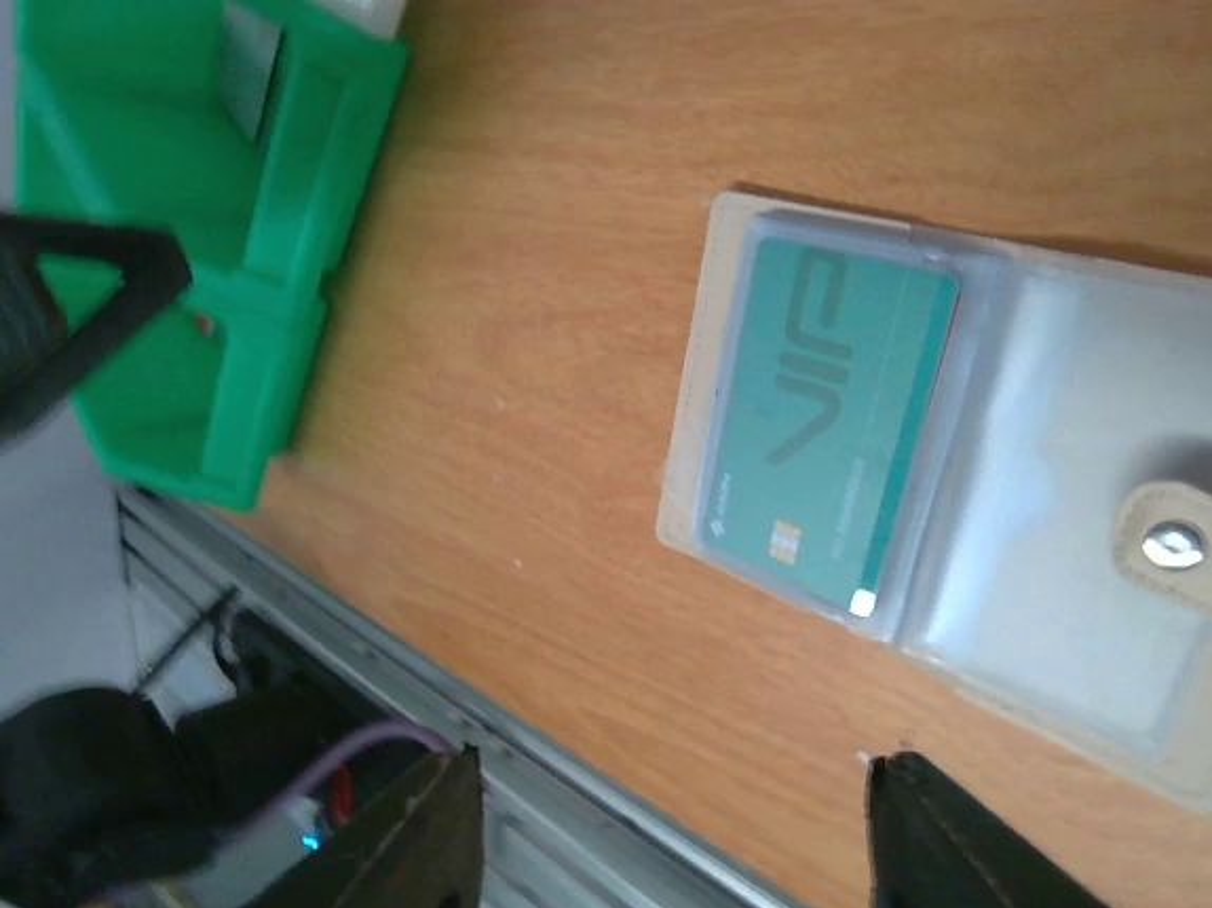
**Question:** Depth estimate for the teal credit card, please. Use mm.
**Answer:** The teal credit card has a depth from the camera of 200 millimetres.

**Question:** Guess the length of the teal credit card. Use mm.
**Answer:** The longest visible dimension of the teal credit card is 85 millimetres.

